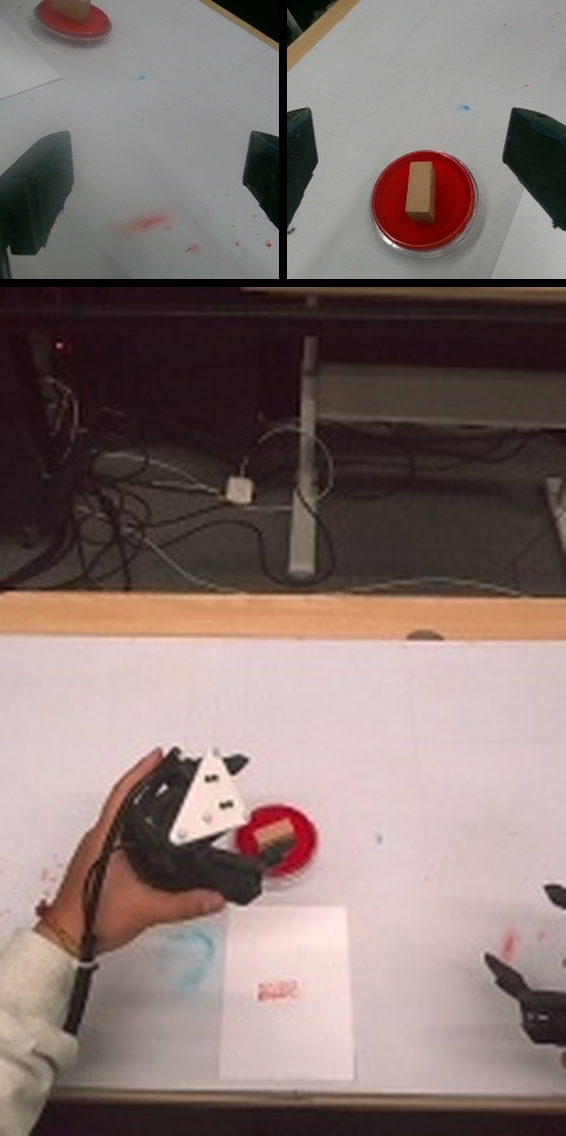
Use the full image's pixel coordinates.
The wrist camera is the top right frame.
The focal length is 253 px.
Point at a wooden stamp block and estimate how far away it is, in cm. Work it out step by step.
Pixel: (422, 191)
Edges: (419, 221), (422, 162)
Span in pixels = sqrt((422 - 419)^2 + (221 - 162)^2) = 59 px
Real span ≈ 3.8 cm
Distance from the camera = focal length * real span / span in pixels = 253 * 3.8 / 59 = 16.3 cm
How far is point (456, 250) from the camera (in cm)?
16.9
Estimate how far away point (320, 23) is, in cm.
45.6
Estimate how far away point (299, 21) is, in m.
1.604
